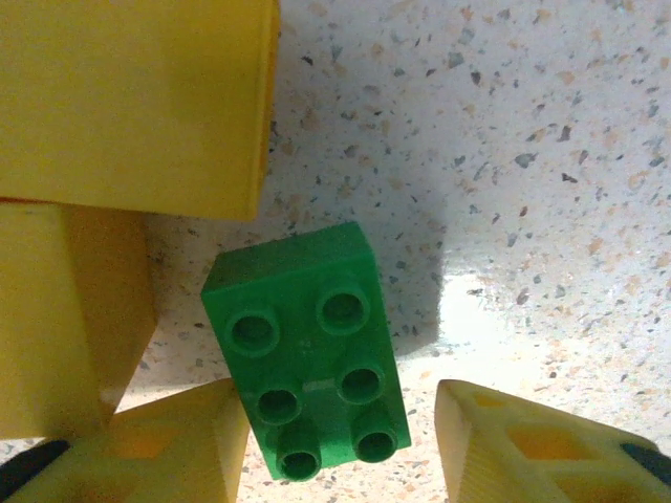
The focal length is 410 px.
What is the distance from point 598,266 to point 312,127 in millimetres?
77

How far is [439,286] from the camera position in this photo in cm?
9.7

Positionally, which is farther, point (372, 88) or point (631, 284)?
point (631, 284)

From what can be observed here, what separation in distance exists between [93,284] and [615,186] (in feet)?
0.352

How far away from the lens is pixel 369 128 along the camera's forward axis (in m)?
0.082

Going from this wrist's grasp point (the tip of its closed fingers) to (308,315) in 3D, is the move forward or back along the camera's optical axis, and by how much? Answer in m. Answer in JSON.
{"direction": "back", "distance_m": 0.019}

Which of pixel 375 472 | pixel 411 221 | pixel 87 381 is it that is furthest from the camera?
pixel 375 472

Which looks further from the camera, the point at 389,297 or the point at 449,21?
the point at 389,297

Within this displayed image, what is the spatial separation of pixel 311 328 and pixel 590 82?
0.076 meters

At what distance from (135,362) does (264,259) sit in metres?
0.032

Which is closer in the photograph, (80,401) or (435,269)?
(80,401)

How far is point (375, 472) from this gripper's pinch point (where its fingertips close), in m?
0.039

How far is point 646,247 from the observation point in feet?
0.326

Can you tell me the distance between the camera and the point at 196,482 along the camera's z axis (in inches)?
2.46

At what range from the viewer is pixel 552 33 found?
0.261ft

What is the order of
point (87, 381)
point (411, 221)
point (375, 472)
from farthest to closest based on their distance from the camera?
point (375, 472) → point (411, 221) → point (87, 381)

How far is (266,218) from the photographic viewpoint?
8.7 centimetres

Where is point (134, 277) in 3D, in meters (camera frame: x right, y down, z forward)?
(-0.039, 0.005, 0.079)

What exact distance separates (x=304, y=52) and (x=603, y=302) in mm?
94

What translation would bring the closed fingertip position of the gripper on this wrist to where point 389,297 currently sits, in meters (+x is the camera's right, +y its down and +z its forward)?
(0.012, -0.023, 0.004)

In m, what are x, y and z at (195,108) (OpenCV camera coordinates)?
(-0.017, -0.017, 0.049)

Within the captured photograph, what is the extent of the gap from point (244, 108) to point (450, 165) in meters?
0.052

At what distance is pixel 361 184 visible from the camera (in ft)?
0.284

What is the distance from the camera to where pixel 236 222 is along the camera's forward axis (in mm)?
87

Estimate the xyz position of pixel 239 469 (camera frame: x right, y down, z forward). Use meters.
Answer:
(-0.020, 0.047, 0.086)

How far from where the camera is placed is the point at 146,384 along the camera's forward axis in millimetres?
98

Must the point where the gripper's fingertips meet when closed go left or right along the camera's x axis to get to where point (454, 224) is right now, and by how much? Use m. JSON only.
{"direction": "right", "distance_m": 0.026}
